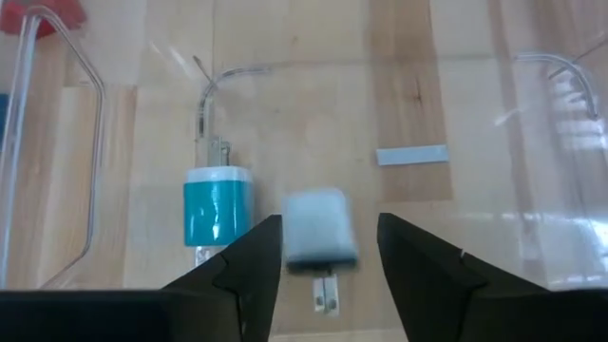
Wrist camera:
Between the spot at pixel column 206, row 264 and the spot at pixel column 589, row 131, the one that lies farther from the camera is the spot at pixel column 589, row 131.
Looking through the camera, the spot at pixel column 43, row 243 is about 16.2 cm away.
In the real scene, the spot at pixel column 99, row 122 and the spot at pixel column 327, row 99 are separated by 13.2 cm, point to point.
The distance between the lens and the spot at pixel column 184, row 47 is 18.5 cm.
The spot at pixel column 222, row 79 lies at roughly 18.1 cm from the camera.
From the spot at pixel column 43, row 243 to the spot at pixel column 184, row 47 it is 13.4 cm.
